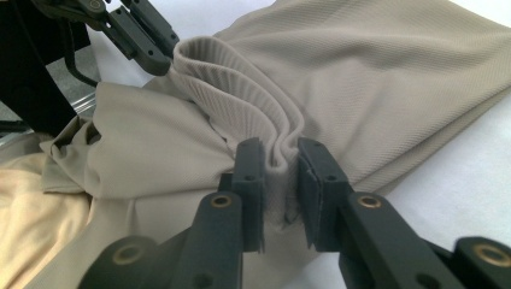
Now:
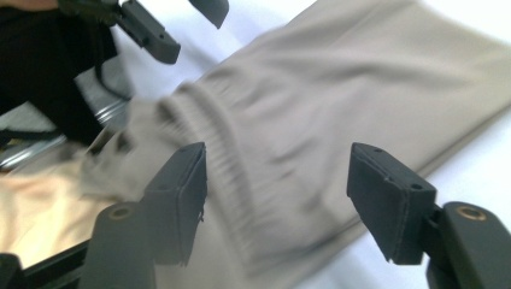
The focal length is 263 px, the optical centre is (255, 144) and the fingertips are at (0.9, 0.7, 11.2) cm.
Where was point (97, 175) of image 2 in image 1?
[61, 170]
